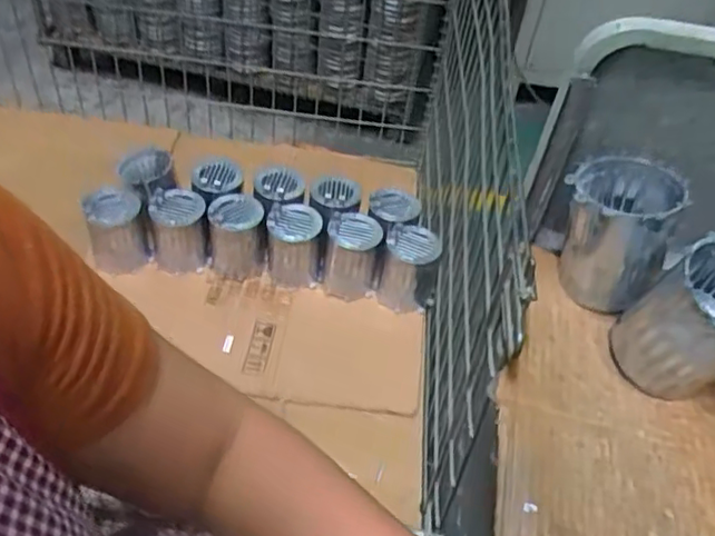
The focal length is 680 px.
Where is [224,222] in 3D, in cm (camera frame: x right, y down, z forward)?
(-20.5, -6.9, 105.1)

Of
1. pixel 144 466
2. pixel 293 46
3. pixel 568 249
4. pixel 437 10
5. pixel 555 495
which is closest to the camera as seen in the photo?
pixel 144 466

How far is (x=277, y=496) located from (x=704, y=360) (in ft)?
1.096

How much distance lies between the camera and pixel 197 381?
409 mm

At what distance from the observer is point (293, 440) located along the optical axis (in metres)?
0.426

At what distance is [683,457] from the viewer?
534 mm

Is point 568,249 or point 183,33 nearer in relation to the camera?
point 568,249

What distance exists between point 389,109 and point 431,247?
93.8 centimetres

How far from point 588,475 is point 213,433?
0.925ft

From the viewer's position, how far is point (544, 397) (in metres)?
0.545

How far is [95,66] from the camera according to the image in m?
1.698

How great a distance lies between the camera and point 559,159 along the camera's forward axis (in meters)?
0.623

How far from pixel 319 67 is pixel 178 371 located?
1.610 m

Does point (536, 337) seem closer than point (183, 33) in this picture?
Yes

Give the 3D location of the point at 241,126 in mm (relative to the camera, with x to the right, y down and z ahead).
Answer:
(-331, -404, 1945)

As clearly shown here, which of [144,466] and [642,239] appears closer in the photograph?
[144,466]

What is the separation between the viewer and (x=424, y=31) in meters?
1.542

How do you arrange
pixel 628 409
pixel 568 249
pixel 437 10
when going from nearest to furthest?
pixel 628 409 < pixel 568 249 < pixel 437 10

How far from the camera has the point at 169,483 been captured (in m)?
0.405

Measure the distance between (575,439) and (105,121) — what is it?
1.455m

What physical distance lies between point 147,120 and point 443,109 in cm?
78.1

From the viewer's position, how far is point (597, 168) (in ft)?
2.038

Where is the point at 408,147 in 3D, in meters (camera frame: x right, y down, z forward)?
(0.147, -0.351, 1.987)
